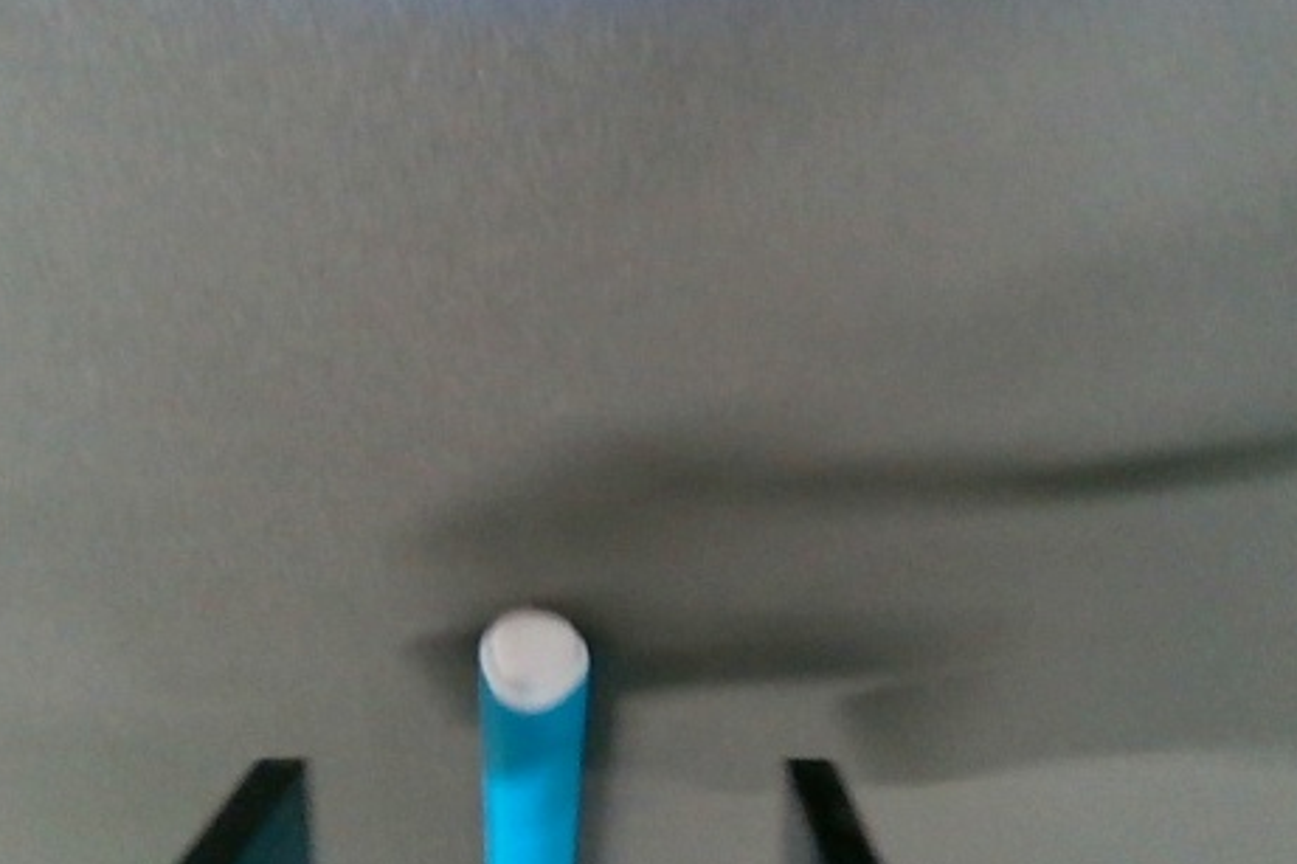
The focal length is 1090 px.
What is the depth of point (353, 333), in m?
0.127
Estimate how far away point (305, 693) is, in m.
0.173
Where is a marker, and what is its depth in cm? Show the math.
Location: (535, 842)
Edges: (485, 845), (578, 845)
Span in the image = 578 - 485 = 93 px
True span ~ 1.4 cm
Distance from the camera = focal length * true span / span in the image = 1090 * 1.4 / 93 = 16.4 cm
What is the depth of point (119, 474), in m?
0.148
